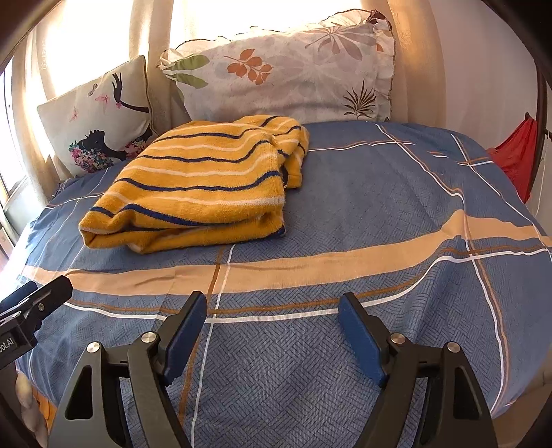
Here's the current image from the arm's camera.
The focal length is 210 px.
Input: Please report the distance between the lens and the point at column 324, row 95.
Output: ~34.7cm
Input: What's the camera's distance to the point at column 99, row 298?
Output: ~13.8cm
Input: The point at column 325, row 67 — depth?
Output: ~29.8cm
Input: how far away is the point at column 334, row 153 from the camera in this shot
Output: ~27.1cm
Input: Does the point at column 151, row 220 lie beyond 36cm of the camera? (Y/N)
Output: N
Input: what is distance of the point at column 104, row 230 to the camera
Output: ~14.8cm
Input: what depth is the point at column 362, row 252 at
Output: ~14.7cm
